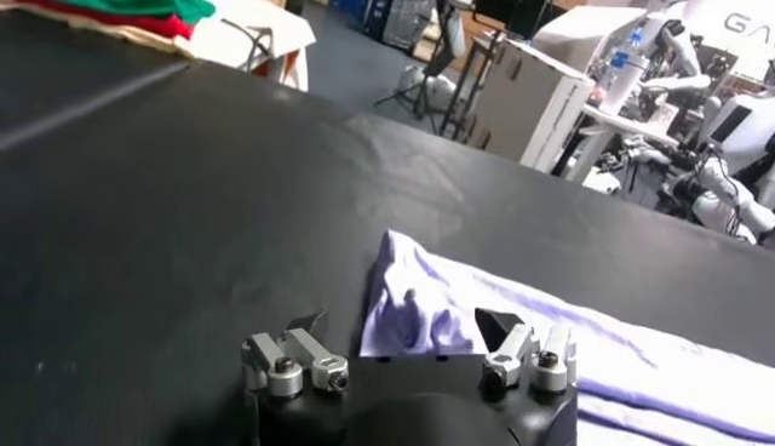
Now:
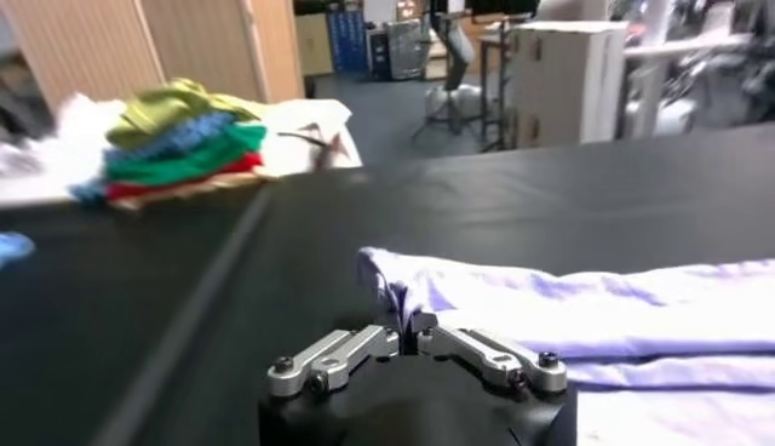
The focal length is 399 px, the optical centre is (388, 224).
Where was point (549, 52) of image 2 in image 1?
[524, 76]
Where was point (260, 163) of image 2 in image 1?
[187, 36]
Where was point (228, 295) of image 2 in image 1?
[65, 142]
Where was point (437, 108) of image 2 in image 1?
[410, 86]
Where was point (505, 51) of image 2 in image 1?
[489, 59]
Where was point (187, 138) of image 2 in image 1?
out of view
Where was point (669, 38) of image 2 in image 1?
[621, 113]
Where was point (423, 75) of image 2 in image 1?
[410, 50]
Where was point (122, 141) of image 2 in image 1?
out of view
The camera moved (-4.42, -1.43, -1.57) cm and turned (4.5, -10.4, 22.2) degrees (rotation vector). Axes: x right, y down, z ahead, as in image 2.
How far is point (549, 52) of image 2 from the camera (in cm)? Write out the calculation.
Match in image 1: (524, 76)
Lens distortion: small
Corrected for the turn = (524, 76) rotated by (-4.5, 10.4, -22.2) degrees = (538, 46)
Disparity in x = 538 - 549 = -11 px
Pixels from centre = 538 - 388 = 150 px
Depth = (focal length * move right - pixels from centre * move ahead) / disparity = (399 * (-4.42) - 150 * (-1.57)) / (-11) = (-1763.58 - (-235.5)) / (-11) = -1528.08 / (-11) = 138.9 cm
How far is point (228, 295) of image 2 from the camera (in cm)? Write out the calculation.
Match in image 1: (65, 142)
Lens distortion: small
Corrected for the turn = (65, 142) rotated by (-4.5, 10.4, -22.2) degrees = (169, 281)
Disparity in x = 169 - 228 = -59 px
Pixels from centre = 169 - 388 = -219 px
Depth = (focal length * move right - pixels from centre * move ahead) / disparity = (399 * (-4.42) - (-219) * (-1.57)) / (-59) = (-1763.58 - 343.83) / (-59) = -2107.41 / (-59) = 35.7 cm
